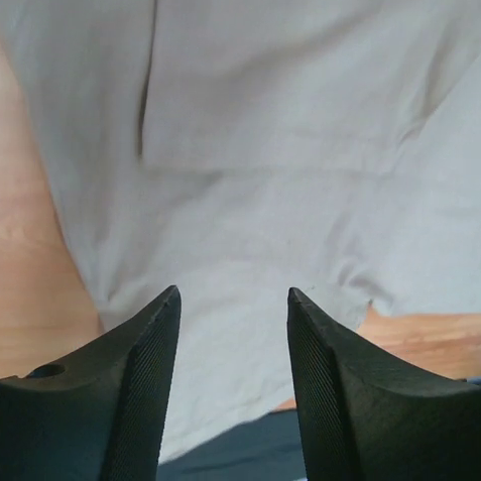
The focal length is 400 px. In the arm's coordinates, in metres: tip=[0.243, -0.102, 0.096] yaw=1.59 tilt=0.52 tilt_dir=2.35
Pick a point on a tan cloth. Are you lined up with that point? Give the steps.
Tan cloth: at (310, 148)
Going straight down, the gripper lands at: (174, 208)
Error right in the picture: about 0.084 m
Error up in the picture: about 0.025 m
Picture right, in the arm's axes = (cos(yaw), sin(yaw)) = (cos(1.59), sin(1.59)) = (-0.019, 1.000)
Picture up, in the arm's axes = (-sin(yaw), cos(yaw)) = (-1.000, -0.019)
Move = error right * picture right + error up * picture up = 0.084 * (-0.019, 1.000) + 0.025 * (-1.000, -0.019) = (-0.027, 0.084) m
Goal = tip + move = (0.243, -0.102) + (-0.027, 0.084) = (0.216, -0.018) m
Length of the move = sqrt((-0.027)^2 + 0.084^2) = 0.088 m
Lined up (within 0.02 m)? 0.088 >= 0.02, so no
